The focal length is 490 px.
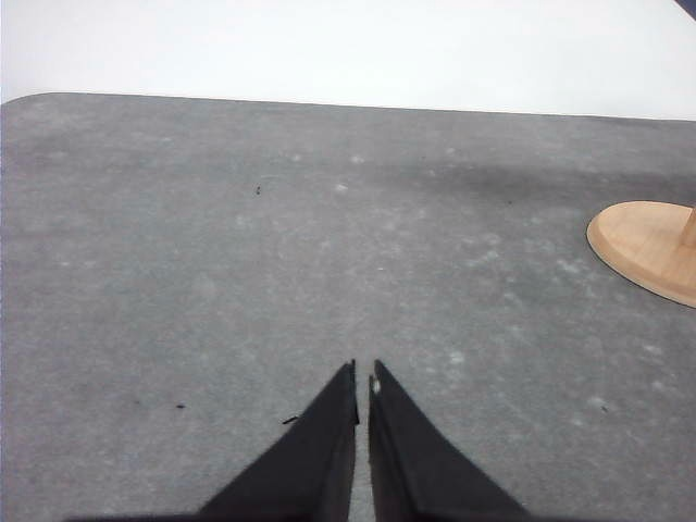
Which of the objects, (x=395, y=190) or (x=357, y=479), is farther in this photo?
(x=395, y=190)

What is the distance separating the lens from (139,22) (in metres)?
0.638

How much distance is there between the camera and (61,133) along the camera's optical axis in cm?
55.0

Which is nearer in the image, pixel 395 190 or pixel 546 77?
pixel 395 190

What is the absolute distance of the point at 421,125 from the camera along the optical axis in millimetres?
640

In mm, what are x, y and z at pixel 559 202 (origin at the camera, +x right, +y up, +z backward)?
(188, 55, -473)

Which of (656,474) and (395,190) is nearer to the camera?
(656,474)

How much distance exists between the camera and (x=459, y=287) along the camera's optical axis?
34.8 cm

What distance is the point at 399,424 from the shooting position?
0.094m

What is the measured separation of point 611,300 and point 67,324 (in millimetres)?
352

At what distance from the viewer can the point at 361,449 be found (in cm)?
23.4

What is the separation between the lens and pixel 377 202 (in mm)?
451

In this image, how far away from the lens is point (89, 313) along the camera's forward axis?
304mm

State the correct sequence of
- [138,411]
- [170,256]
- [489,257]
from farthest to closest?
[489,257] > [170,256] > [138,411]

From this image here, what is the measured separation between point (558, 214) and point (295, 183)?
0.247 metres

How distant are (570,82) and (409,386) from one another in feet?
1.929

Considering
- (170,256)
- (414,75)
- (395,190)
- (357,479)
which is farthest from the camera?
(414,75)

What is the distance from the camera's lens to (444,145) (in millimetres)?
586

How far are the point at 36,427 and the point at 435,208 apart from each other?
0.333 m

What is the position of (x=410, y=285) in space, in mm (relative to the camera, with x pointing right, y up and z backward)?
(34, -18, -348)

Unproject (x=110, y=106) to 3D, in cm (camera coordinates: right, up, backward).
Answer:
(-32.3, 19.8, -63.7)

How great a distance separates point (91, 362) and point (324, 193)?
0.252m

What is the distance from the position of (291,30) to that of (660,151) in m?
0.487
